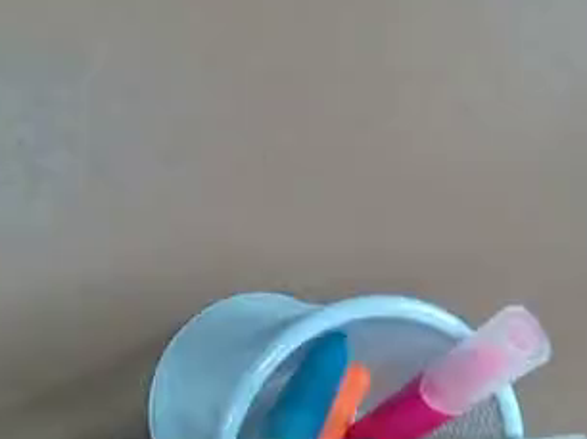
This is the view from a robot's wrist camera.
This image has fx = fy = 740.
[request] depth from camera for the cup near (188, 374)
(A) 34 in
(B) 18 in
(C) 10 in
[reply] (C) 10 in
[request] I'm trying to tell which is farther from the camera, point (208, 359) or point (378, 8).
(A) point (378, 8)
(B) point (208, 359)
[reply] (A) point (378, 8)
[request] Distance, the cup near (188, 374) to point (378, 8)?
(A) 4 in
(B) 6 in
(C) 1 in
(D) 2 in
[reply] (B) 6 in
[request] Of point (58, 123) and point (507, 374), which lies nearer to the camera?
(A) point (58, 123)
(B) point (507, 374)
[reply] (B) point (507, 374)
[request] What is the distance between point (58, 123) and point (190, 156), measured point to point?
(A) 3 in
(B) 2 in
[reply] (B) 2 in
